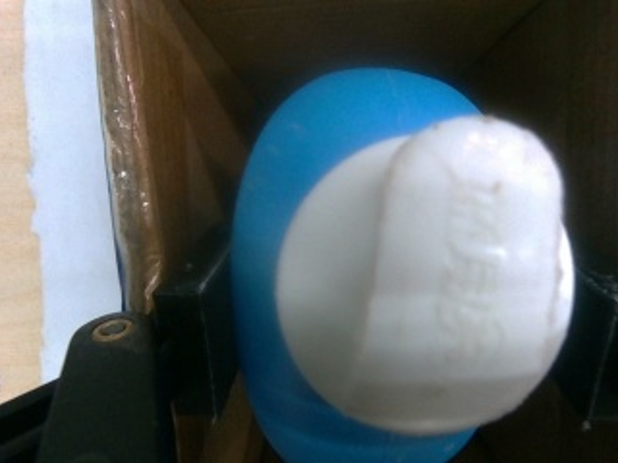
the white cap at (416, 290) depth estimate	5.8 centimetres
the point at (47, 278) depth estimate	25.7 centimetres
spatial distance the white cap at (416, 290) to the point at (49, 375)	27.8 centimetres
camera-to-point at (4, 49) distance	25.5 centimetres
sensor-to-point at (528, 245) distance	5.7 centimetres
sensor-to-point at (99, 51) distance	7.2 centimetres
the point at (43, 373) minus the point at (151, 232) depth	19.3 centimetres
